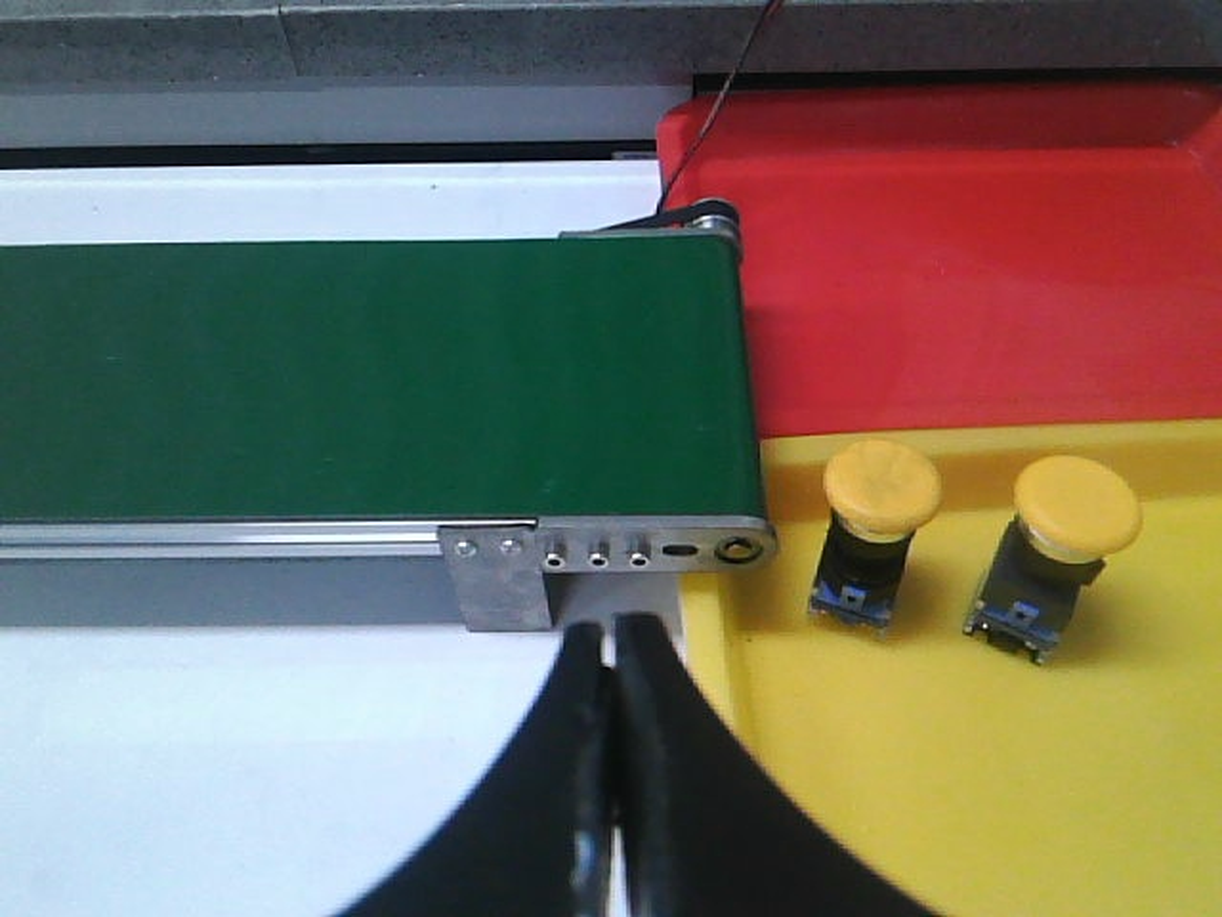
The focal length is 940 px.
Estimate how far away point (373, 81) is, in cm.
53.2
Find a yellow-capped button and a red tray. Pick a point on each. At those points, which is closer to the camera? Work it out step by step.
Yellow-capped button: at (884, 488), depth ≈ 30.7 cm
Red tray: at (978, 256), depth ≈ 49.5 cm
Depths: 30.7 < 49.5
Answer: yellow-capped button
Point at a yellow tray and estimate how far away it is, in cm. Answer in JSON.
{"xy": [1003, 784], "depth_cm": 31.8}
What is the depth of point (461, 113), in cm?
55.4
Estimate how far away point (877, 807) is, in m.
0.316
